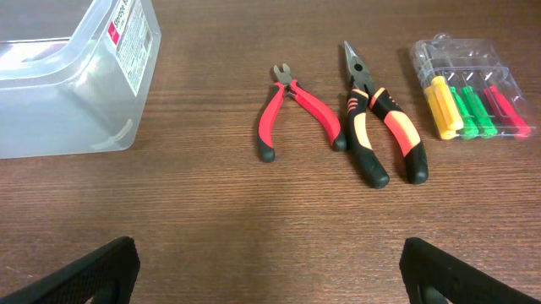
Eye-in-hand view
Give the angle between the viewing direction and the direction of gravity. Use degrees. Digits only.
32

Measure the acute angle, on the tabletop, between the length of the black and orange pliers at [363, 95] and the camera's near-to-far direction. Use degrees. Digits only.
6

